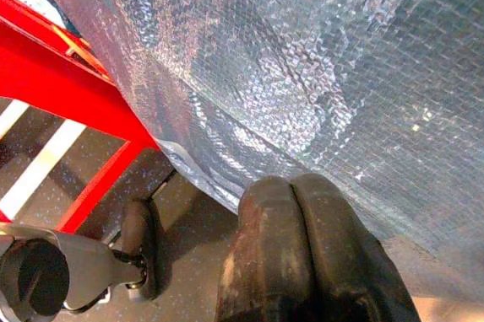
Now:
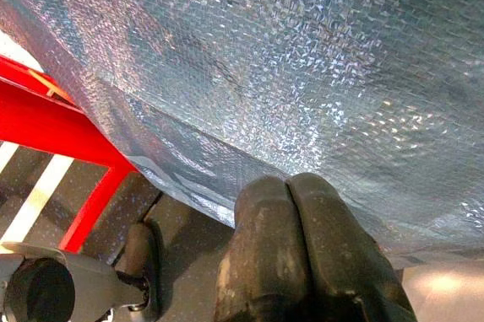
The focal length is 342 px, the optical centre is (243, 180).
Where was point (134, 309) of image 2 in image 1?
[132, 287]
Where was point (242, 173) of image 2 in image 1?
hidden
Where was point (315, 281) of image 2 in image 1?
on the gripper
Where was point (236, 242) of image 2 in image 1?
on the gripper
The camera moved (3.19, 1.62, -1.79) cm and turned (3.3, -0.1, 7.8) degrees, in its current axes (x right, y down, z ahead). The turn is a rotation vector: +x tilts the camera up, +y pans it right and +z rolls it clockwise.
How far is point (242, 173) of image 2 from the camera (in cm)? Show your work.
In image 1: hidden, so can't triangulate
Depth by eye ≈ 22.9 cm
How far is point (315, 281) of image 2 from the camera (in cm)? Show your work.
In image 1: it moves with the camera, so can't triangulate
Depth by eye ≈ 5.9 cm
